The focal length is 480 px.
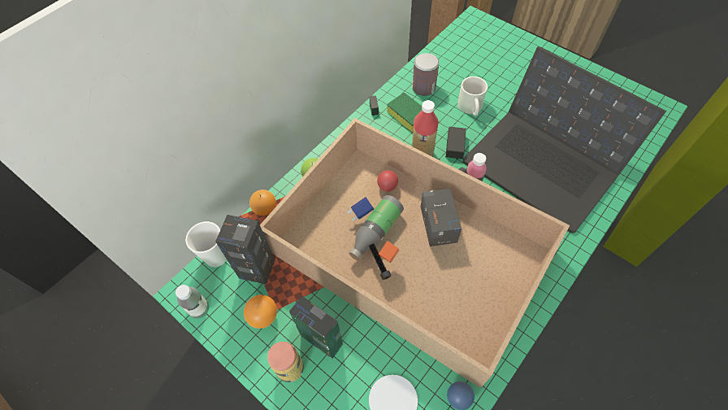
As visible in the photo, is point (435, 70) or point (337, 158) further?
point (435, 70)

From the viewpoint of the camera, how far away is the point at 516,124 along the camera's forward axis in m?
1.407

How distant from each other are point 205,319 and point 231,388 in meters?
0.946

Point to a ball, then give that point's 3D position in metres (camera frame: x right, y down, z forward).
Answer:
(461, 395), at (0.198, 0.389, 0.985)

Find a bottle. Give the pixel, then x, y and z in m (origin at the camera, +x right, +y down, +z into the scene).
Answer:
[376, 225], at (0.031, 0.051, 1.185)

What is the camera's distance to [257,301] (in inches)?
42.92

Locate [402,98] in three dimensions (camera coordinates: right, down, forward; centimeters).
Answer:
(11.6, -32.0, 144.8)

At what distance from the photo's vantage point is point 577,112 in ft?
4.244

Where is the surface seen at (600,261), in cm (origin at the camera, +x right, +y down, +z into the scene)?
(107.1, 25.6, 219.0)

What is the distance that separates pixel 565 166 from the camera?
52.20 inches

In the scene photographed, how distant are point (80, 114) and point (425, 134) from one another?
31.68 inches

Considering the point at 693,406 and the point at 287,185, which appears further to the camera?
the point at 693,406

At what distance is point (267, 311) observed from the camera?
1.083m

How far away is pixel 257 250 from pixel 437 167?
0.492m

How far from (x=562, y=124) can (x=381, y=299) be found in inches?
27.72

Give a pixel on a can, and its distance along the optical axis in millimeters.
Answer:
[425, 74], 1413 millimeters

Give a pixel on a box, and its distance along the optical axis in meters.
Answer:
(246, 249), 1.015 meters

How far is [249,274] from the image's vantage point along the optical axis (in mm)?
1147

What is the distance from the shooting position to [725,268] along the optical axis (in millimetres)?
2155

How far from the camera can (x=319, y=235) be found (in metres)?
1.245

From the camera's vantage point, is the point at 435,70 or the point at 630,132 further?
the point at 435,70
